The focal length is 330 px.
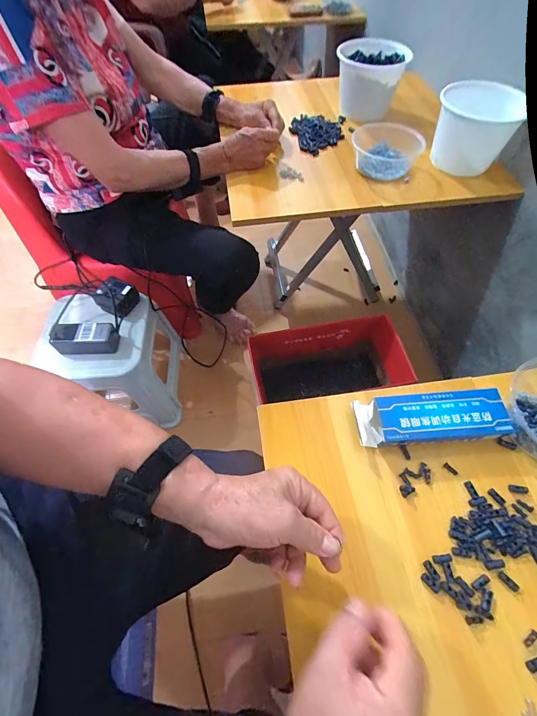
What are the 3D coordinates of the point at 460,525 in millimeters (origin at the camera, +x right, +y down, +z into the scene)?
(207, 181, 359)

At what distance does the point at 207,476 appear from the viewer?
0.915 feet

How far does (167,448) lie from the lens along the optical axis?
0.893 ft

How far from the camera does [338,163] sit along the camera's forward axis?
787mm

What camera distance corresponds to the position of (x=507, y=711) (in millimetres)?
284

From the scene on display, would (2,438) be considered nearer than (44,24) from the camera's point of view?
Yes

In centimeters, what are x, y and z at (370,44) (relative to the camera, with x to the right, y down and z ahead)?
(23.7, -72.9, 77.3)

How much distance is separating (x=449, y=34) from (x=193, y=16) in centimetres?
87.0

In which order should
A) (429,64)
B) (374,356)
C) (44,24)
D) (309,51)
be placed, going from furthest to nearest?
1. (309,51)
2. (429,64)
3. (374,356)
4. (44,24)

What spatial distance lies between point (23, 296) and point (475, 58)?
74.78 inches

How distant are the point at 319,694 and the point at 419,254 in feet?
4.060

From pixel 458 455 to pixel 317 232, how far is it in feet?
3.209

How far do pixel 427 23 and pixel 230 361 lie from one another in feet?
4.101

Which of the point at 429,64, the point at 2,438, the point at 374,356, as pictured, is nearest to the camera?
the point at 2,438

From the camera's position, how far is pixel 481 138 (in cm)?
66.3

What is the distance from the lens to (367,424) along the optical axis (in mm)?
411

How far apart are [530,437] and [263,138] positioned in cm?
71.0

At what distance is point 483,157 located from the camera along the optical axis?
0.686 metres

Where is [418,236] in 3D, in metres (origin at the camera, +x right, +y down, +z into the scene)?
(0.520, -0.422, 1.154)

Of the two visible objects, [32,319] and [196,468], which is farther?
[32,319]

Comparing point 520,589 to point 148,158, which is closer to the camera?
point 520,589

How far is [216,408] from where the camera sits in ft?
3.295

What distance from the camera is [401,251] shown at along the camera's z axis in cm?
122.2
